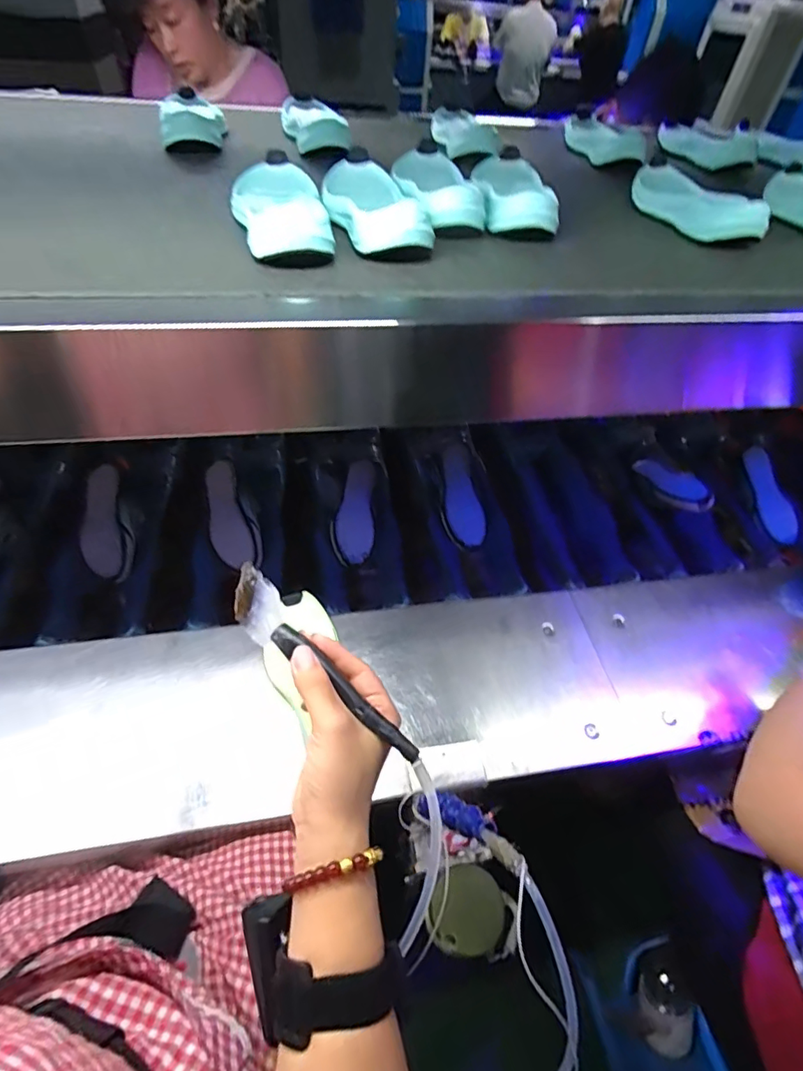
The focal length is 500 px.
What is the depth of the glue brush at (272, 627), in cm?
32.9
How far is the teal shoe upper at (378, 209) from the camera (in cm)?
50.4
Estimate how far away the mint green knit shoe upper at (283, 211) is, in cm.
48.1
